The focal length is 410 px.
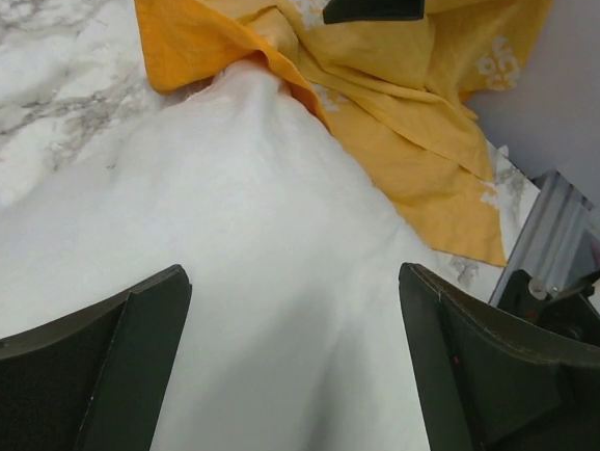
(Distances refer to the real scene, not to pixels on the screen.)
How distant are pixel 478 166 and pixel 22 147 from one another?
0.534 metres

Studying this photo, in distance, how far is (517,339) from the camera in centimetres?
7.7

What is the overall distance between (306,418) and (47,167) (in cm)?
33.8

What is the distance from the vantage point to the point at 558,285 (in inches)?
21.58

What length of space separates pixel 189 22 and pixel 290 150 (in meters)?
0.143

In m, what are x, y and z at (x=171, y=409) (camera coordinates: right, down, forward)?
(-0.046, 0.067, 0.148)

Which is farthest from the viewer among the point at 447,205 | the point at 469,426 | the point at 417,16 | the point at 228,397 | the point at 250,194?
the point at 447,205

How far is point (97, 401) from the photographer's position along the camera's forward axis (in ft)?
0.282

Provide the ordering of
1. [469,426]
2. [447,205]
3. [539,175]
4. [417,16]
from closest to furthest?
[469,426], [417,16], [447,205], [539,175]

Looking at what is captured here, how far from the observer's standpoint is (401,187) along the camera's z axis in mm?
494

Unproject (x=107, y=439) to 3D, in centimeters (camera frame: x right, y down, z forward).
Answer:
(-4.2, 4.7, 9.1)

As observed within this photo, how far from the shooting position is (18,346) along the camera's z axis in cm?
7.6

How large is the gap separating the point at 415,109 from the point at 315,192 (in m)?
0.377

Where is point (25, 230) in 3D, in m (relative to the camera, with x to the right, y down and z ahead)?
(-0.110, 0.002, 0.166)

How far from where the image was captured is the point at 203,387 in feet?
0.506

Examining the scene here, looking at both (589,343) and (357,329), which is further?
(589,343)

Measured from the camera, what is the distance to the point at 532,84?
0.556m

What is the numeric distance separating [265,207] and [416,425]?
0.120 m

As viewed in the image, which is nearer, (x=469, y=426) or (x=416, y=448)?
(x=469, y=426)

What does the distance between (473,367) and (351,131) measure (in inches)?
17.85

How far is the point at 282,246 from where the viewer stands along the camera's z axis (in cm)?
18.9

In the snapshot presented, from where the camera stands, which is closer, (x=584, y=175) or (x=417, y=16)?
(x=417, y=16)

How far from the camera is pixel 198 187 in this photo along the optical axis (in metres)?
0.190
